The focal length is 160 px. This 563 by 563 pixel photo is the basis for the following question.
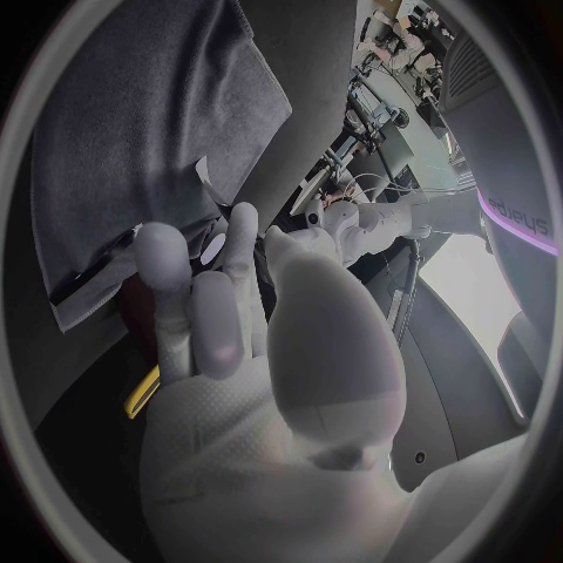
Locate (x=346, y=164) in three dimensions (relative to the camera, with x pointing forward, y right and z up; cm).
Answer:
(116.9, 60.5, 82.3)

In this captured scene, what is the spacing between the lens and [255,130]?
195 mm

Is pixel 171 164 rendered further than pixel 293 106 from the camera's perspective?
No

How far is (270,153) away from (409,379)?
1.891 meters

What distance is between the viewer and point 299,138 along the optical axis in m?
0.323

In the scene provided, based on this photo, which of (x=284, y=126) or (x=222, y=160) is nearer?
(x=222, y=160)

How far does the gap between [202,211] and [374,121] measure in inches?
58.52

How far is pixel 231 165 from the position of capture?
0.712ft

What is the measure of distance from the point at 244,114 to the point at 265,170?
0.170 m

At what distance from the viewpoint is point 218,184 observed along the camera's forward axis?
223 mm

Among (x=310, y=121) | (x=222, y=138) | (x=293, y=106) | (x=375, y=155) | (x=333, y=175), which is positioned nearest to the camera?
(x=222, y=138)

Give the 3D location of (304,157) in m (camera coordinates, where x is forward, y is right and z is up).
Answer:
(0.443, 0.085, 0.318)

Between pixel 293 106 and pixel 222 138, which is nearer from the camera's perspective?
pixel 222 138

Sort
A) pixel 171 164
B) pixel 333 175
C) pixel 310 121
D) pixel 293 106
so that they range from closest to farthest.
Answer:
pixel 171 164 → pixel 293 106 → pixel 310 121 → pixel 333 175

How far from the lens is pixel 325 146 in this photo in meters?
0.498

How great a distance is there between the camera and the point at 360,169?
113.7 cm

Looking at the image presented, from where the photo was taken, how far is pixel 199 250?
0.905 ft

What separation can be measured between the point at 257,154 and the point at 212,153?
0.335ft

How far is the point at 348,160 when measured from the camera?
3.786 ft

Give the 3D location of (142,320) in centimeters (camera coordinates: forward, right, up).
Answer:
(15.7, -17.7, -4.1)

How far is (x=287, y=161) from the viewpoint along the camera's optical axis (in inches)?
14.66

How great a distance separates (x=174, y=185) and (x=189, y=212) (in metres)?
0.059

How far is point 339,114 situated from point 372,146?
386 millimetres
